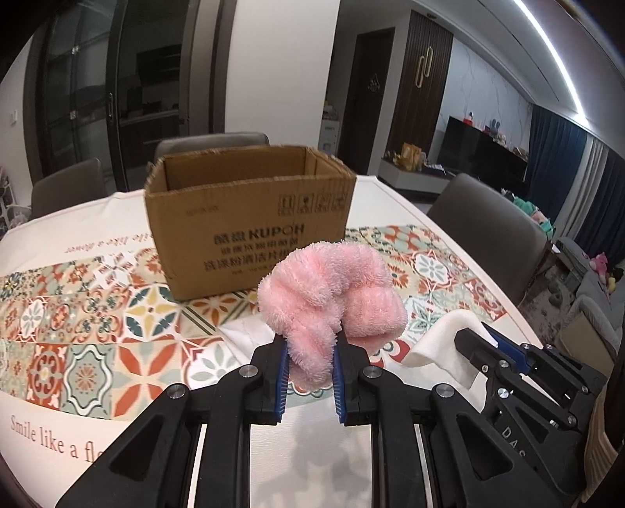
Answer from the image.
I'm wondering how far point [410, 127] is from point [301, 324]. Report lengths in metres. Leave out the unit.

2.88

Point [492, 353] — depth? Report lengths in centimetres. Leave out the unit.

11

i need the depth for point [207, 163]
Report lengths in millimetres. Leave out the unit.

307

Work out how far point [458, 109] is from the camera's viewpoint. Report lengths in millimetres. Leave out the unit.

2140

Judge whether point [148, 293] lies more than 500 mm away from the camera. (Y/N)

N.

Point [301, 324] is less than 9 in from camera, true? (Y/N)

Y.

